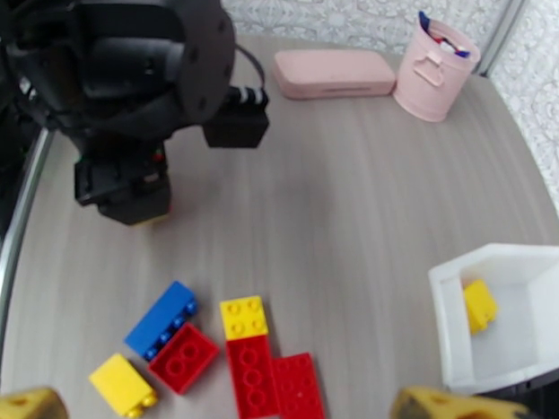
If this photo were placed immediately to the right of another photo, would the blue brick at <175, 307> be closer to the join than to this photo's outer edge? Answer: yes
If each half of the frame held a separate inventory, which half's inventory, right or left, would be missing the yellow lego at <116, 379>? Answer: right
